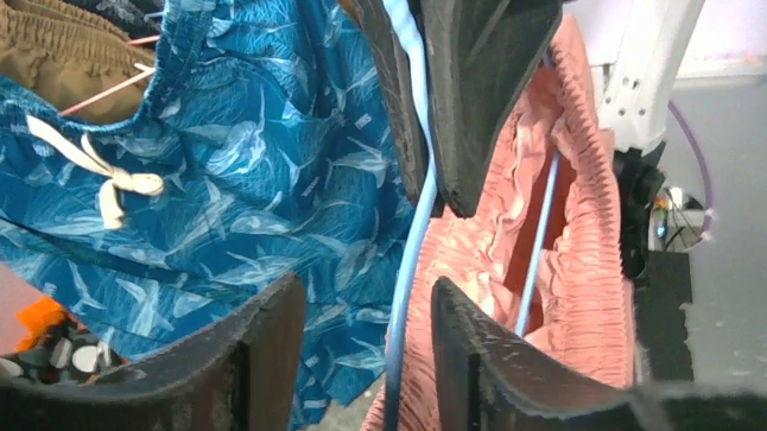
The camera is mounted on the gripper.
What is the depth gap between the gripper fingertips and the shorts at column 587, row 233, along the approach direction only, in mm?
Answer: 60 millimeters
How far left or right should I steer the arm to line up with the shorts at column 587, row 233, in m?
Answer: Right: 0.094 meters
